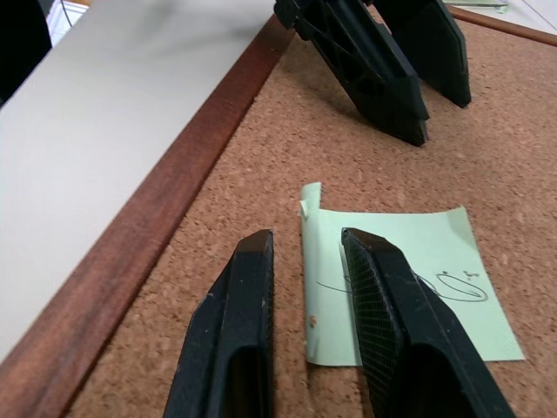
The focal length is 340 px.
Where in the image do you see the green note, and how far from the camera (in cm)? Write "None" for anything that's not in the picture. column 451, row 252, 11 cm
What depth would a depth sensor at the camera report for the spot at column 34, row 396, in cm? 7 cm
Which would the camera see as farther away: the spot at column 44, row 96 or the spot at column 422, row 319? the spot at column 44, row 96
